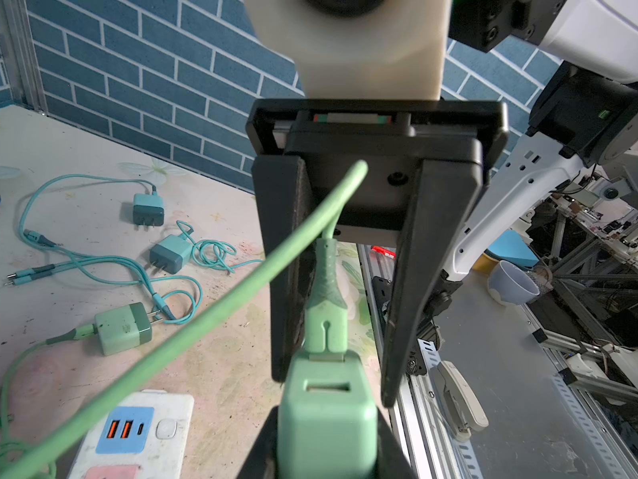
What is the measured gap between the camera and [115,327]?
0.285 m

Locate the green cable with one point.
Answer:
[198, 328]

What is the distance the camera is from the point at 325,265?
0.308ft

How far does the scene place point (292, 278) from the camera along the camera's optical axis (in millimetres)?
99

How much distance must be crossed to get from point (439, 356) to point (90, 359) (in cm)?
52.0

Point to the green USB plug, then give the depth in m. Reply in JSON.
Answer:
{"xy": [325, 316], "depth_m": 0.089}

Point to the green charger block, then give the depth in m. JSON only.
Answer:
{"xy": [327, 419], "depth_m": 0.063}

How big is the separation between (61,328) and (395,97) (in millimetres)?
385

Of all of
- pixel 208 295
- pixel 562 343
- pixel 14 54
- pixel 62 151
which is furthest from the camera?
pixel 562 343

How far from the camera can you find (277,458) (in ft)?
0.224

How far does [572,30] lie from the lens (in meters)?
0.188

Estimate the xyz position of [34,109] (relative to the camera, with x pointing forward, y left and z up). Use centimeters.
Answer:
(56.6, 56.7, 24.2)

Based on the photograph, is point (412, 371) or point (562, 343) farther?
point (562, 343)

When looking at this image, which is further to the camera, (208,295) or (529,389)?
(529,389)

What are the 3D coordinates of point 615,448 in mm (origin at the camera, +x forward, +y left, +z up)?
(504, -604, -394)

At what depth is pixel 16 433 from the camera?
217 mm

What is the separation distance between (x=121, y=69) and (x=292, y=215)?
656mm

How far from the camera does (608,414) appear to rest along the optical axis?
596mm

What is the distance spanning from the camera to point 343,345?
0.292 ft

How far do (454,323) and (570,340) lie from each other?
39.7cm
